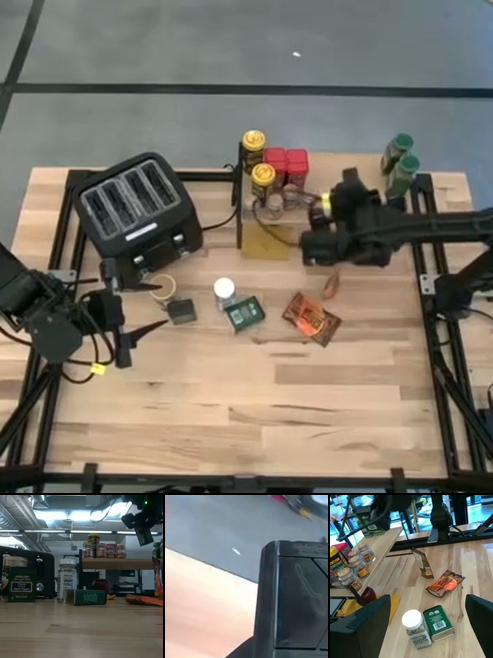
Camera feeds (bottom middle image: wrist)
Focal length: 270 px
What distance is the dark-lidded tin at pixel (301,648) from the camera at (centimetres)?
7.5
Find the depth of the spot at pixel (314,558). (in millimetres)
97
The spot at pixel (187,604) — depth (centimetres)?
24.9
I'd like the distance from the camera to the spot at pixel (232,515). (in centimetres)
229.6
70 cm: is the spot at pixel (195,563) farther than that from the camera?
no
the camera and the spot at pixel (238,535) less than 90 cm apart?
no
